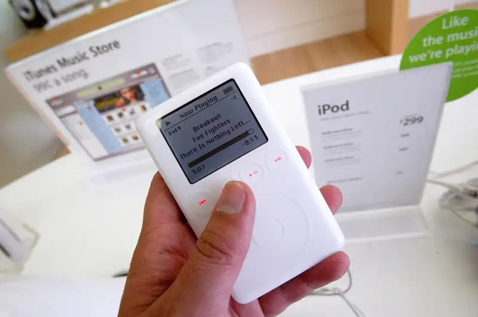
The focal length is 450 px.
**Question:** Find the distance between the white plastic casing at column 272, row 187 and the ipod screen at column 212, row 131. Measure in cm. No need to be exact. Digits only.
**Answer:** 4

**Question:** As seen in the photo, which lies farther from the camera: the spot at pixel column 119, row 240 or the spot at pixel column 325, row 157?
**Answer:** spot at pixel column 119, row 240

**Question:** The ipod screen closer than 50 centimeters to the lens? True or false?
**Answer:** True

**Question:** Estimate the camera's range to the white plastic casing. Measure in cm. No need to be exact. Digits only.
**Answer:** 21

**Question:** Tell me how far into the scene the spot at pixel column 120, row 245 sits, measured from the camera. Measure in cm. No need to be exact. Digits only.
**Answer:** 31

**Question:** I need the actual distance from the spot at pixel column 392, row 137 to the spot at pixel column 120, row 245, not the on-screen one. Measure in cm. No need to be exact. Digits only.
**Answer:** 19

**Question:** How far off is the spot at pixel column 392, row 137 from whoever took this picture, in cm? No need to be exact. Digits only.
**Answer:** 23

